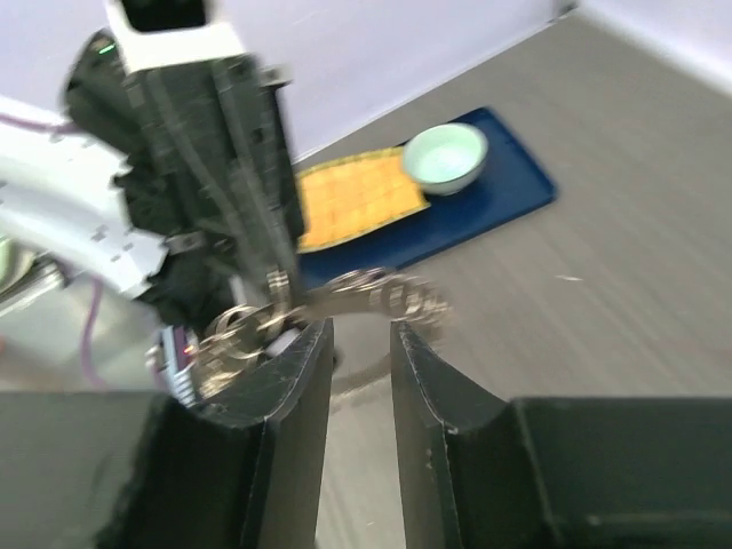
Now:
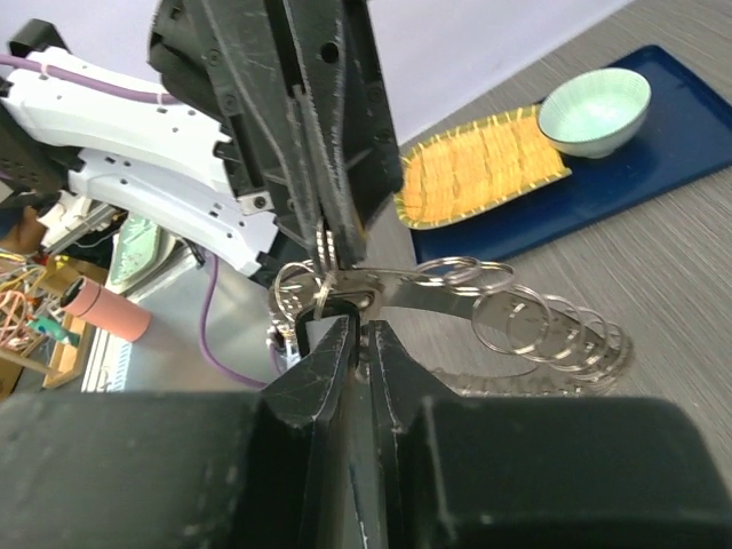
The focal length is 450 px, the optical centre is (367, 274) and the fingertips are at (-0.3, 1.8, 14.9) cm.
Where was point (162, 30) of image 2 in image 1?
[79, 78]
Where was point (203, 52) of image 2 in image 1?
[144, 120]
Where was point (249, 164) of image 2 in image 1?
[181, 211]
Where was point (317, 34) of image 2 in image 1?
[251, 123]
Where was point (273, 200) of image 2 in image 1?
[204, 242]
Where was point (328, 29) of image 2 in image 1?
[258, 118]
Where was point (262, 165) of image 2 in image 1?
[197, 213]
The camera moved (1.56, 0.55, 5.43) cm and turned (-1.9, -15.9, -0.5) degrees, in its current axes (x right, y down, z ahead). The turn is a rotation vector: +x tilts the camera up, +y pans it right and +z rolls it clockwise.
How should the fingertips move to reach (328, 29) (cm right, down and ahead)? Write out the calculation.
Match in image 1: (258, 118)
Lens distortion: small
Without the rotation = (258, 118) rotated by (1.9, 15.9, 0.5) degrees = (386, 105)
Parallax in y = 105 - 29 = 76 px
Pixels from centre = 105 - 274 = -169 px
Depth = (focal length · move down - pixels from centre · move ahead) / parallax = (450 · 0.55 - (-169) · 5.43) / 76 = (247.5 - (-917.67)) / 76 = 1165.17 / 76 = 15.3 cm
Right of the camera = (x - centre x) · depth / focal length = (328 - 367) · 15.3 / 450 = -1.3 cm
Down from the camera = (y - centre y) · depth / focal length = (29 - 274) · 15.3 / 450 = -8.3 cm
From the fingertips = (right, down, depth) - fingertips = (-1.3, -8.3, 15.3) - (-0.3, 1.8, 14.9) = (-1.0, -10.1, 0.4) cm
Between the fingers? no
